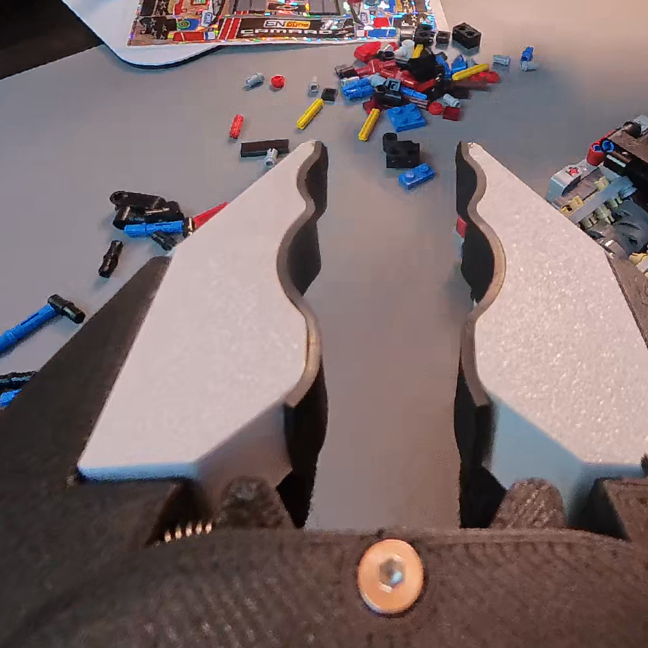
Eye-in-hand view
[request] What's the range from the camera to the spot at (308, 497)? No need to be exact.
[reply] 19 cm
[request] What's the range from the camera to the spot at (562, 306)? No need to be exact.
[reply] 8 cm
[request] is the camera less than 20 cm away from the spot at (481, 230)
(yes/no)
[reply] Yes
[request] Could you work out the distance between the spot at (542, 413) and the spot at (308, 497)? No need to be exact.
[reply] 13 cm
